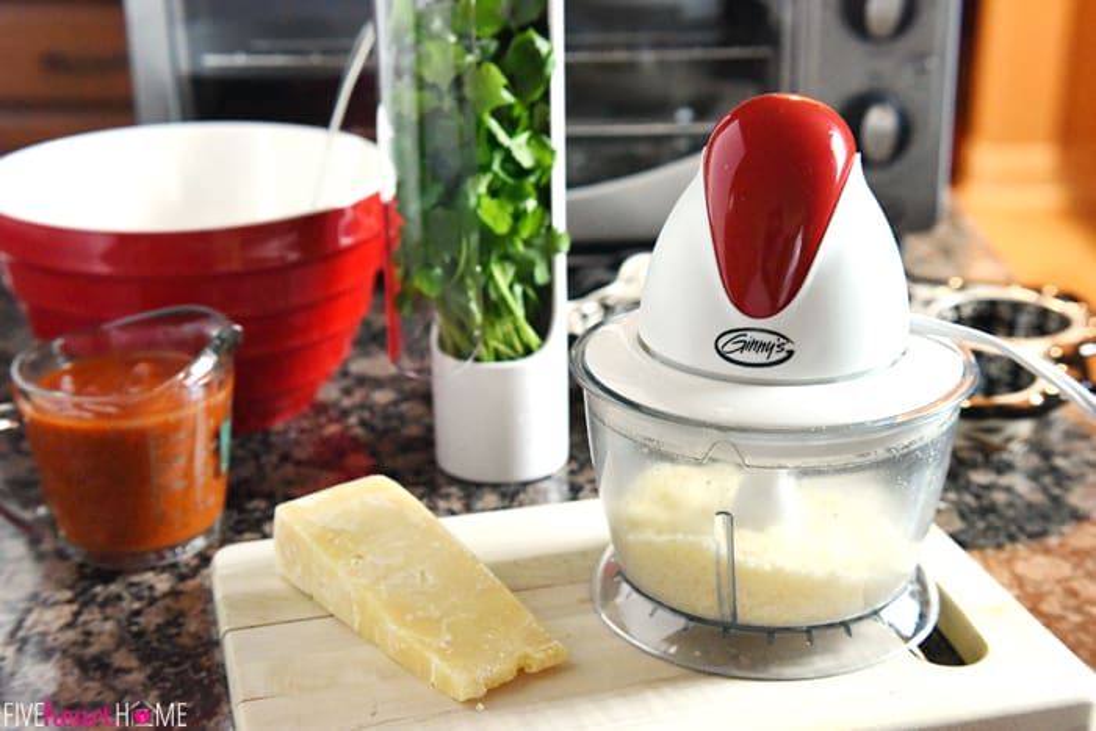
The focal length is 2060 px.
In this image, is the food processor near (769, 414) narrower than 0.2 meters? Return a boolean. true
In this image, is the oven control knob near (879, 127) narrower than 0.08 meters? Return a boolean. true
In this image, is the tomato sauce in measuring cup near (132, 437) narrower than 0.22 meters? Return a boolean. true
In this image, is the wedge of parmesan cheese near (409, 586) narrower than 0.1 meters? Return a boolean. true
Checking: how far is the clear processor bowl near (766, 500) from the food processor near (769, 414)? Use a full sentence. A straight line from the clear processor bowl near (766, 500) to the food processor near (769, 414) would be 43 millimeters long.
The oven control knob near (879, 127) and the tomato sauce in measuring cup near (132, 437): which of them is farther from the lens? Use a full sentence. Comparing the oven control knob near (879, 127) with the tomato sauce in measuring cup near (132, 437), the object at greater depth is the oven control knob.
